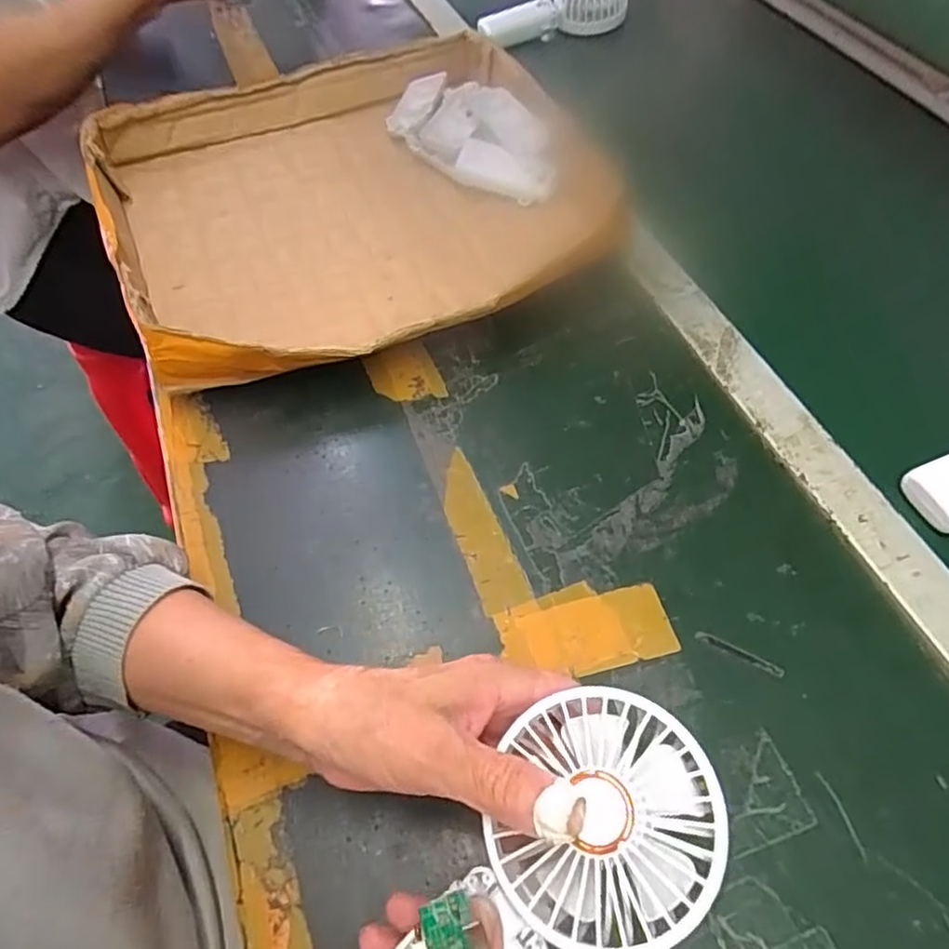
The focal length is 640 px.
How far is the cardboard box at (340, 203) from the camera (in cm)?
57.1
